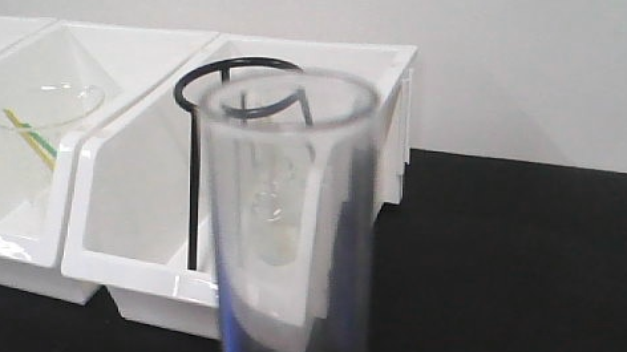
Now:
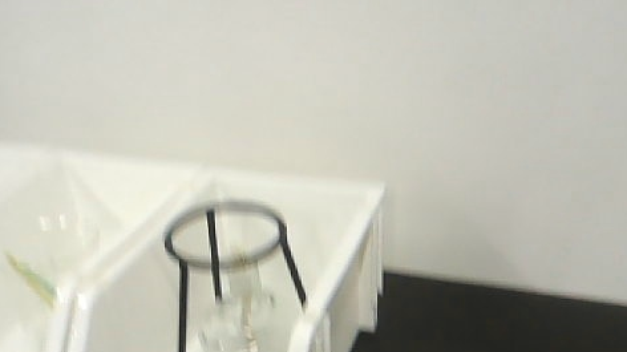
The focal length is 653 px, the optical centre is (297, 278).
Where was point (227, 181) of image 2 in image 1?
[242, 39]
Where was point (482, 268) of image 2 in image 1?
[517, 143]
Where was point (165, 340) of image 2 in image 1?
[176, 207]
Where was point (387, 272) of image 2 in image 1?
[414, 148]
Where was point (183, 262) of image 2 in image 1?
[195, 113]
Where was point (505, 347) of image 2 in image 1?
[539, 221]
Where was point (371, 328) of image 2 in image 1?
[395, 199]
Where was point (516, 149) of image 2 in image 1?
[563, 0]
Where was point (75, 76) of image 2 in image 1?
out of view
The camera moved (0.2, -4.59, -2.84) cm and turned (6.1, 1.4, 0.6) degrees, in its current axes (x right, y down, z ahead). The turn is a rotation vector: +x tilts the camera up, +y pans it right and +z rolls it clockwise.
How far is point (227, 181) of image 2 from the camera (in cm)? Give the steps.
Same point in image 1: (242, 39)
Lens distortion: small
Without the rotation = (242, 39) rotated by (-6.1, -1.4, -0.6) degrees = (226, 115)
Shift in y = 115 - 181 = -66 px
Pixels from centre = 115 - 278 = -163 px
Depth = (focal length × move down - pixels from centre × move ahead) / shift = (653 × (-4.59) - (-163) × (-2.84)) / (-66) = (-2997.27 - 462.92) / (-66) = -3460.19 / (-66) = 52.4 cm
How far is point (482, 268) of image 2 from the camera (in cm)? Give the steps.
Same point in image 1: (517, 143)
Lens distortion: small
Without the rotation = (517, 143) rotated by (-6.1, -1.4, -0.6) degrees = (495, 213)
Shift in y = 213 - 268 = -55 px
Pixels from centre = 213 - 278 = -65 px
Depth = (focal length × move down - pixels from centre × move ahead) / shift = (653 × (-4.59) - (-65) × (-2.84)) / (-55) = (-2997.27 - 184.6) / (-55) = -3181.87 / (-55) = 57.9 cm
